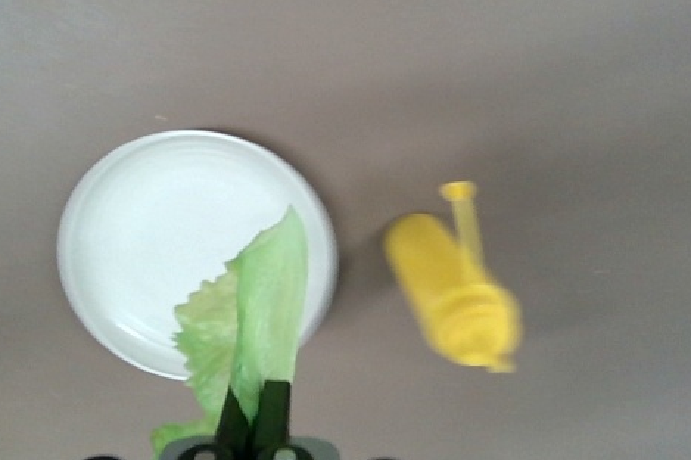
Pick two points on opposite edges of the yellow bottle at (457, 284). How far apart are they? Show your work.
Actual span ≈ 5.0 cm
Edges: (408, 303), (487, 274)
Span in the image = √((487 − 408)² + (303 − 274)²) = 84 px
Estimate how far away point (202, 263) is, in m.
0.45
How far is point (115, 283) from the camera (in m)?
0.45
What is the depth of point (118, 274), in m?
0.45
